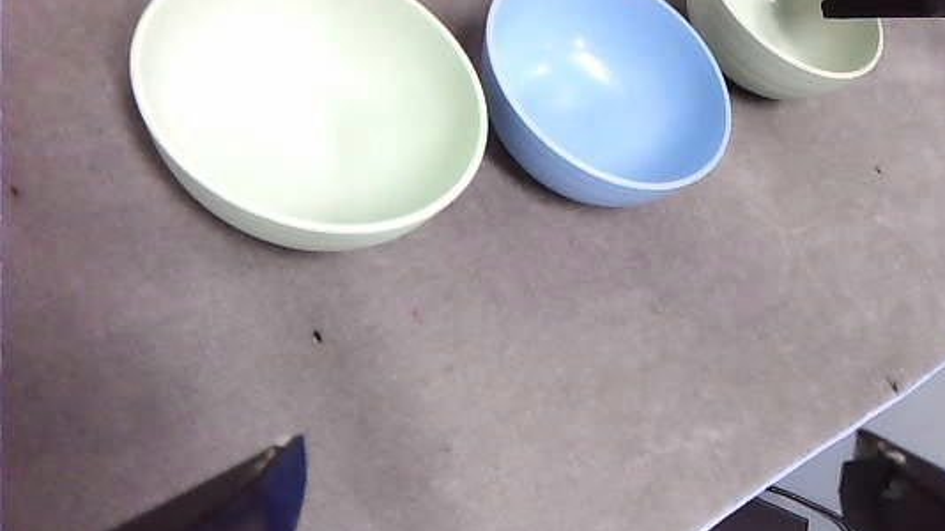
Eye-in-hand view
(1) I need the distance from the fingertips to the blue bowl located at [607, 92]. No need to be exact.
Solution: ~36 cm.
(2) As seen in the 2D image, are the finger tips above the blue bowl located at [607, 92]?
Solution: No.
